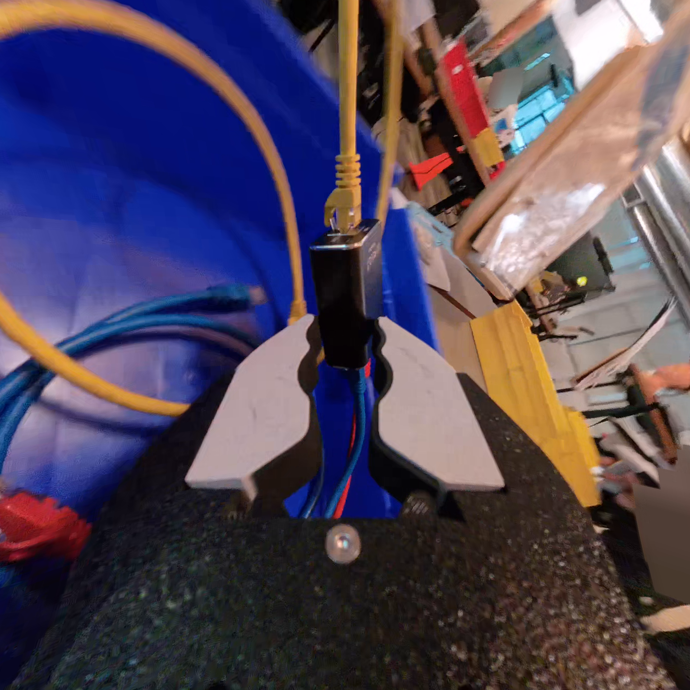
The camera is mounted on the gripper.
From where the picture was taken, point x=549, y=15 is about 4773 millimetres away.
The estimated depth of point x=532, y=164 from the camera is 313 millimetres.
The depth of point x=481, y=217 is 338 millimetres.
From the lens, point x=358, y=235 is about 117 millimetres away.
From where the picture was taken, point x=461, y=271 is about 760 millimetres away.
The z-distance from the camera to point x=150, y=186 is 174 millimetres.
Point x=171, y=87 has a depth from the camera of 146 millimetres.
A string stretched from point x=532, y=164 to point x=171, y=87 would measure 341 millimetres.
